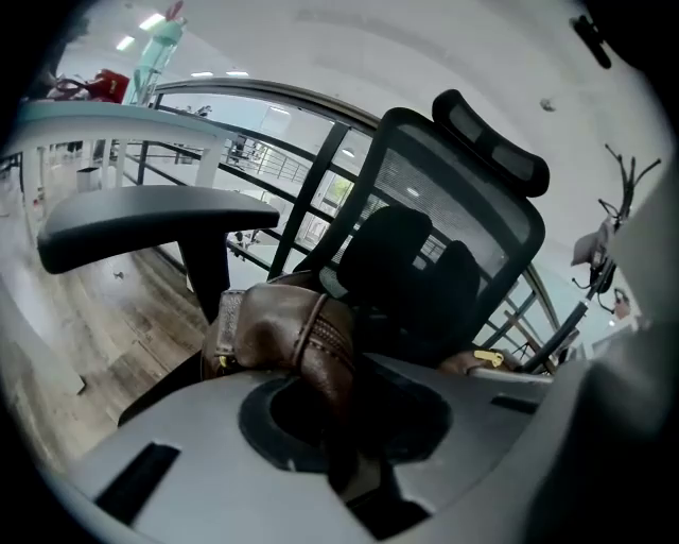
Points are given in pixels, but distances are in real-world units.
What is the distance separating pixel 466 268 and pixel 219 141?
79.7cm

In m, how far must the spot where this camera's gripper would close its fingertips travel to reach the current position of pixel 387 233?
0.262

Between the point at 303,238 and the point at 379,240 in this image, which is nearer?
the point at 379,240

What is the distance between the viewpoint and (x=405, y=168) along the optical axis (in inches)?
12.19

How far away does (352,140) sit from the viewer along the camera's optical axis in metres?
0.476

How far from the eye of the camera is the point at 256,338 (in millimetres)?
84

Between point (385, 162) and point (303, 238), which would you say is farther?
point (303, 238)

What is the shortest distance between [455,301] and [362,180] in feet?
1.115

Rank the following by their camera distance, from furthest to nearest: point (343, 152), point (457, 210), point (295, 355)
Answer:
point (343, 152), point (457, 210), point (295, 355)

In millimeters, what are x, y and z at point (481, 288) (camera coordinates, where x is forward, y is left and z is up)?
(301, -326, -41)

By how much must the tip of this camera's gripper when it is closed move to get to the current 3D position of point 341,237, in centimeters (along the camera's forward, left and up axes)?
(21.7, 0.8, 12.3)

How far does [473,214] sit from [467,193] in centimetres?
5.0

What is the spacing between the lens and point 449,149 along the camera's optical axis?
0.931 ft

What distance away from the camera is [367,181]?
317mm

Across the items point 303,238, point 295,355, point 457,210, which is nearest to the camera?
point 295,355

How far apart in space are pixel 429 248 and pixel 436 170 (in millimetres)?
186

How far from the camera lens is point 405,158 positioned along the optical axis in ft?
1.007

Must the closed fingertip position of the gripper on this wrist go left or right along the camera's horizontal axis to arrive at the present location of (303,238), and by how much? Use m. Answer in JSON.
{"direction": "left", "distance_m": 0.162}

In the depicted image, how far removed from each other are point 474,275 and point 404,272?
0.564 feet

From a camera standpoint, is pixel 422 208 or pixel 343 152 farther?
pixel 343 152

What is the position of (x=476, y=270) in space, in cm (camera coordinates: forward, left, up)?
(30.0, -31.0, 0.1)

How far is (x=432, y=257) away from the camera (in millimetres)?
313

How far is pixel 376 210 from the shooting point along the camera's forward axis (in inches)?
12.59

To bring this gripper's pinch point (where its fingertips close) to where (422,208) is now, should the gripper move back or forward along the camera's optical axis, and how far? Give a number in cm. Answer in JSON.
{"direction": "forward", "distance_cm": 20.1}

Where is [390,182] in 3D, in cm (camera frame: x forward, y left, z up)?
(31.6, -10.9, 19.5)

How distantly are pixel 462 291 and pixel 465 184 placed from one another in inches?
9.92

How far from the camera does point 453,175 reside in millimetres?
295
